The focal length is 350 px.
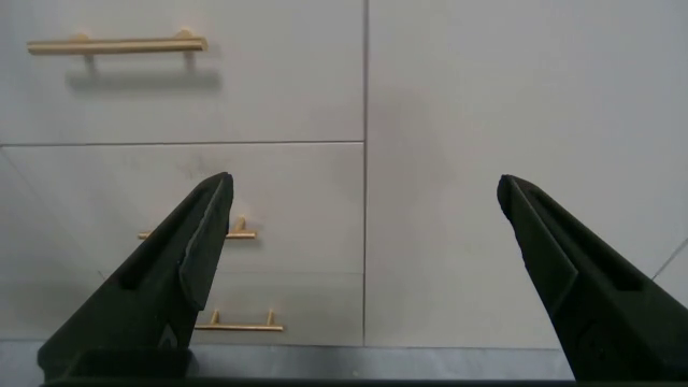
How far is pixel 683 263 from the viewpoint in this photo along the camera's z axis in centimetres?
46.1

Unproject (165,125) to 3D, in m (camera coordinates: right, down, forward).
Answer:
(-0.171, -0.067, 0.340)

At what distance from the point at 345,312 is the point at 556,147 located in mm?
387

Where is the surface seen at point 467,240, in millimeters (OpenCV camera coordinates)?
(158, 58, 439)

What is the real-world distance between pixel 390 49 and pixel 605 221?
0.337 meters

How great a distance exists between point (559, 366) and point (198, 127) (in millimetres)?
764

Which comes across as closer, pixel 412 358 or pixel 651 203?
pixel 651 203

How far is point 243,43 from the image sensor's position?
28.3cm

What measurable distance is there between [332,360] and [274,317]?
0.207 metres

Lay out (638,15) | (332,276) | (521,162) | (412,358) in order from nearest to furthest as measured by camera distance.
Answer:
1. (638,15)
2. (521,162)
3. (332,276)
4. (412,358)

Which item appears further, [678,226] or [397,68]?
[678,226]

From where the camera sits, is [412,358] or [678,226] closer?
[678,226]

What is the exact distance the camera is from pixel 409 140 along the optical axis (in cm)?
34.1

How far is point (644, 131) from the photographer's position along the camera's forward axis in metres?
0.324

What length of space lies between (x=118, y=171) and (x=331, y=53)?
272 mm

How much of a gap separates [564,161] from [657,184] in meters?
0.114

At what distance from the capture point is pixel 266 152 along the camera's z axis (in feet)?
1.168

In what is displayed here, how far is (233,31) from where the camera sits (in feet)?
0.907

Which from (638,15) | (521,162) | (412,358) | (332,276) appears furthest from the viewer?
(412,358)

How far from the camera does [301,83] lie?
11.98 inches

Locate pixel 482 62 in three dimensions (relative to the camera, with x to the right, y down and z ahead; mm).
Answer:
(116, -108, 285)

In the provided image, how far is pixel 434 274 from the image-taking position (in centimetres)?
49.1

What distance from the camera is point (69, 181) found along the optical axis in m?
0.398
